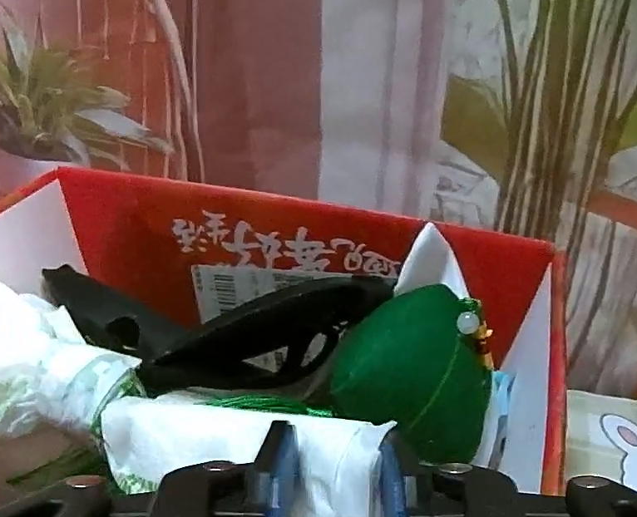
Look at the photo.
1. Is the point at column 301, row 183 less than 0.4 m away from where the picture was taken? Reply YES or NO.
NO
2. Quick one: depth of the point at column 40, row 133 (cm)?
It's 59.9 cm away.
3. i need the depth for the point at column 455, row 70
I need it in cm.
The depth is 40.8 cm.
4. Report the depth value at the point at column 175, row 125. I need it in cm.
The depth is 52.5 cm.
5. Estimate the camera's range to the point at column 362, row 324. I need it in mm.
About 223 mm.
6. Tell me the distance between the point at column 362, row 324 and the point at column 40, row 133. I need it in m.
It comes to 0.511 m.
